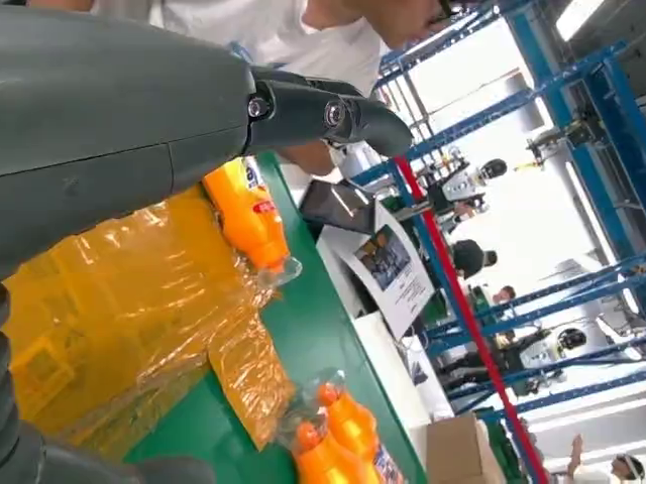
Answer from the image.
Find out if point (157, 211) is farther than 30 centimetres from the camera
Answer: yes
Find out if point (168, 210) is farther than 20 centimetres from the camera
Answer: yes
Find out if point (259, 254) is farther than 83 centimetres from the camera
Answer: no
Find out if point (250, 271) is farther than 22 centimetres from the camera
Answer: yes
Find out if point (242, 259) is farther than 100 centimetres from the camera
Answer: no
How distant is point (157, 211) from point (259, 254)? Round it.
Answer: 13 centimetres or so.
